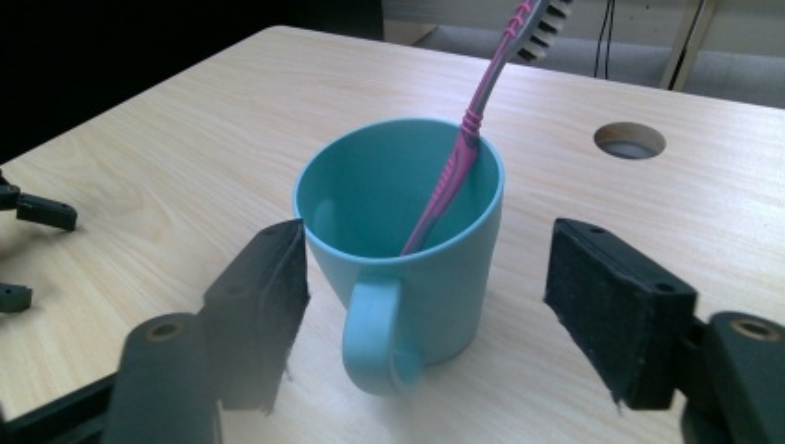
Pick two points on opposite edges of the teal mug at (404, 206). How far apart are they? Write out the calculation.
True size ≈ 12.0 cm
Opposite edges: (378, 125), (452, 355)
Apparent size = sqrt((452 - 378)^2 + (355 - 125)^2) = 242 px
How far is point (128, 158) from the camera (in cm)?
41.6
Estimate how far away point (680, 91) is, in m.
1.226
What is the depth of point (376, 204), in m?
0.219
